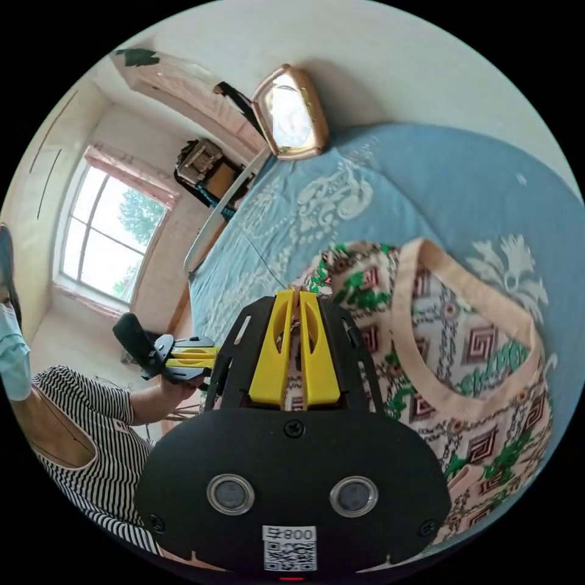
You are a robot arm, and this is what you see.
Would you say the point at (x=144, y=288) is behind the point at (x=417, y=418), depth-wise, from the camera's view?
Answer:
yes
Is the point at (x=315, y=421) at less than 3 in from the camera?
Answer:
yes
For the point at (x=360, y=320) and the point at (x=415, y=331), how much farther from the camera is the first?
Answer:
1.9 in
